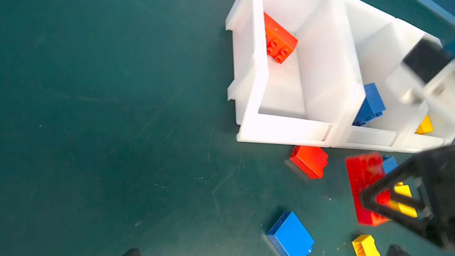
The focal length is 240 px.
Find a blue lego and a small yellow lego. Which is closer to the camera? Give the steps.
Blue lego: at (288, 234), depth ≈ 23.6 cm
Small yellow lego: at (365, 245), depth ≈ 27.7 cm
Comparison: 23.6 < 27.7
Answer: blue lego
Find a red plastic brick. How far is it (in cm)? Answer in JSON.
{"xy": [309, 158], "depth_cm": 27.8}
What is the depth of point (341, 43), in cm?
27.4
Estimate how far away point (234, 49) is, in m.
0.290
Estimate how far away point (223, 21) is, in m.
0.299
